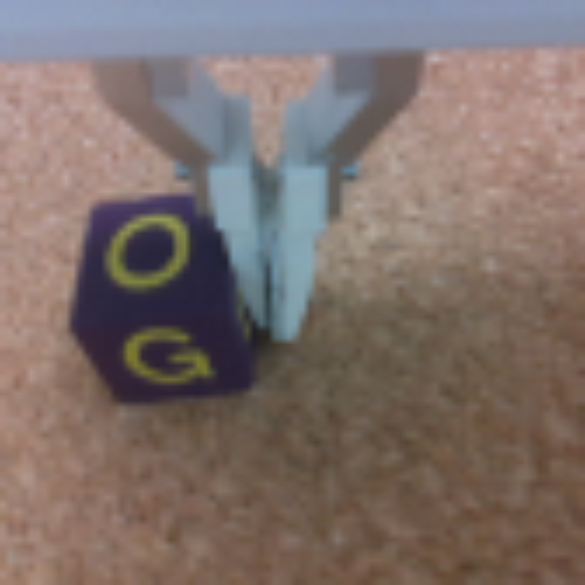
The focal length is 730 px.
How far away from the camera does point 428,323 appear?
17.8cm

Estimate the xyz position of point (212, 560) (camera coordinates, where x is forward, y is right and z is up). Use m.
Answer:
(0.153, -0.018, -0.056)

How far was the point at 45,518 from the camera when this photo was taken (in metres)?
0.17

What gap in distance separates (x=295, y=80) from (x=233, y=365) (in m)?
0.10

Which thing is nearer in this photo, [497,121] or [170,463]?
[170,463]

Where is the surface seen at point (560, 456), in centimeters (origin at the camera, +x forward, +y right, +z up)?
(15.3, 5.4, -3.4)

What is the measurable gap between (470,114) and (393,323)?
78mm

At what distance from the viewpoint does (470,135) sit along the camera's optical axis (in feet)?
0.70

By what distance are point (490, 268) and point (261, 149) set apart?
83 millimetres

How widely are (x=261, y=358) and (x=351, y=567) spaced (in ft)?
0.18

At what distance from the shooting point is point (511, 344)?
17.0 centimetres

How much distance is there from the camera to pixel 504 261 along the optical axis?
0.607 feet

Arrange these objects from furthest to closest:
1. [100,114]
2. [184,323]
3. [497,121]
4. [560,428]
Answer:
1. [100,114]
2. [497,121]
3. [184,323]
4. [560,428]

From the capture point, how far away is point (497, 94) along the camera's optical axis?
22.4 centimetres

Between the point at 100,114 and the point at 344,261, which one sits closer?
the point at 344,261

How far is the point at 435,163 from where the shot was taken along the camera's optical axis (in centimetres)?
21.0

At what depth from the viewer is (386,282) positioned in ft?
0.61

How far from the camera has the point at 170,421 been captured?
6.89 inches

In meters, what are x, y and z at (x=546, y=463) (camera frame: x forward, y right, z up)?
(0.152, 0.051, -0.035)

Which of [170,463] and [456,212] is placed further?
[456,212]

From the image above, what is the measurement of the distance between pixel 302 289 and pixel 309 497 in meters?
0.09

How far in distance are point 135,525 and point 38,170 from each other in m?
0.13

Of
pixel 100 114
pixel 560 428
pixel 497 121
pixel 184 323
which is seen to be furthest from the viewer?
pixel 100 114
